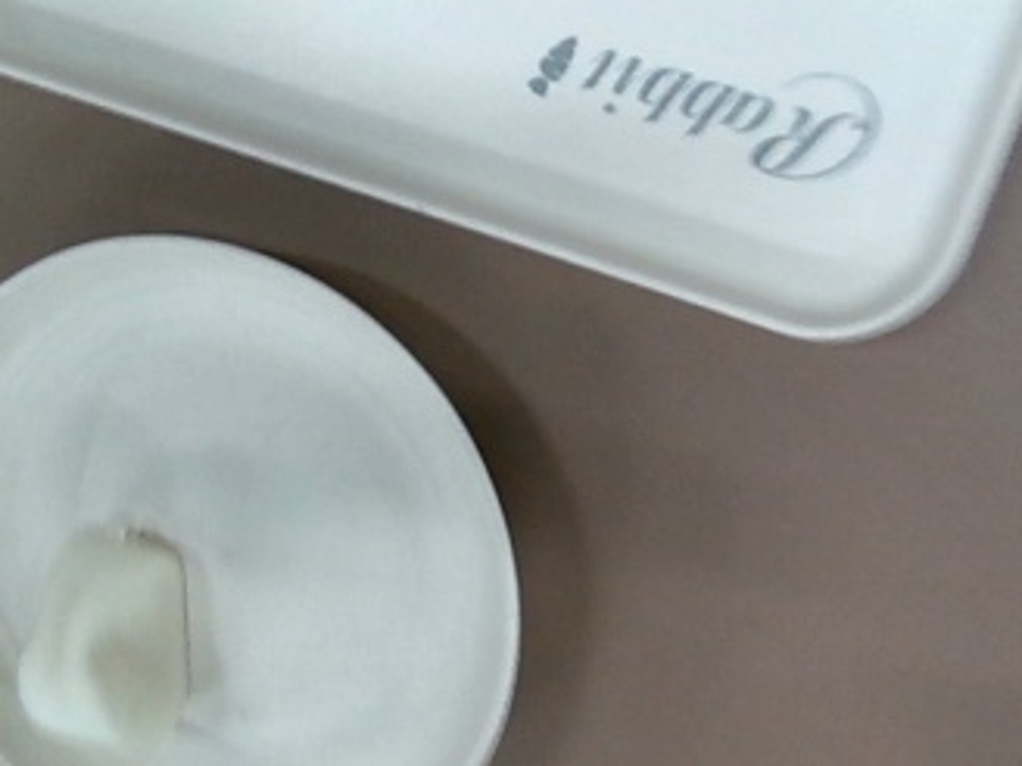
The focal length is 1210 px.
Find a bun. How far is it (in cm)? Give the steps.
Pixel: (116, 643)
Opposite edges: (93, 741), (132, 530)
Size in pixels = sqrt((132 - 93)^2 + (741 - 530)^2) = 215 px
Actual size ≈ 6.3 cm
Distance from the camera = focal length * actual size / size in pixels = 1210 * 6.3 / 215 = 35.5 cm
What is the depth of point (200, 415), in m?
0.356
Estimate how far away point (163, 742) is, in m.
0.387
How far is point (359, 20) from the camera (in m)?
0.319
